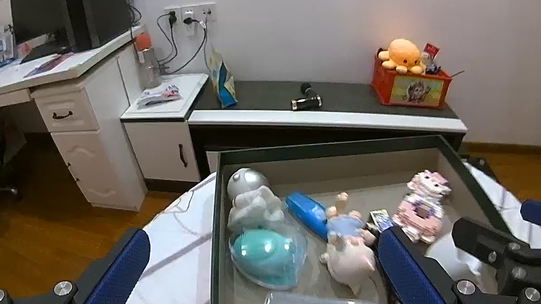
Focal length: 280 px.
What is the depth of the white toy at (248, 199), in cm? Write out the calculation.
Actual size ≈ 4.4 cm
Edge pixels: (232, 199), (279, 199)
Size in pixels = 279 − 232 = 47 px
Distance from the camera = focal length × actual size ÷ size in pixels = 280 × 4.4 ÷ 47 = 26.2 cm
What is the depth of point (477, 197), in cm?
23.1
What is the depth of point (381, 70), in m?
1.091
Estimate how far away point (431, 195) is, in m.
0.267
